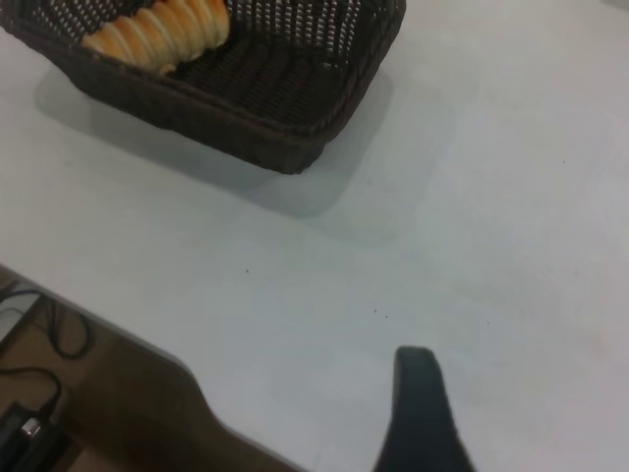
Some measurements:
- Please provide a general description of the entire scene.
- A dark woven basket containing a golden-brown, spiral-ridged pastry rests on a white tabletop. Much of the remaining tabletop is empty, apart from a few small dark specks. Beyond the edge of the table, at the lower left, dark cables are visible over a brown surface, and a blurred dark shape appears at the bottom of the view.
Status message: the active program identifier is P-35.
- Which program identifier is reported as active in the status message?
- The active program identifier is P-35.
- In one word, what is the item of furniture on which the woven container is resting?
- Table.
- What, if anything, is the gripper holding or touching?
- The gripper does not appear to be holding any object.
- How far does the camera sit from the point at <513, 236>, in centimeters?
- 50.4 centimetres
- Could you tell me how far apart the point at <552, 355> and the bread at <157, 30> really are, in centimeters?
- 42.2 centimetres
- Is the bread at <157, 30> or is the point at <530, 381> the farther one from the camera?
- The bread at <157, 30>
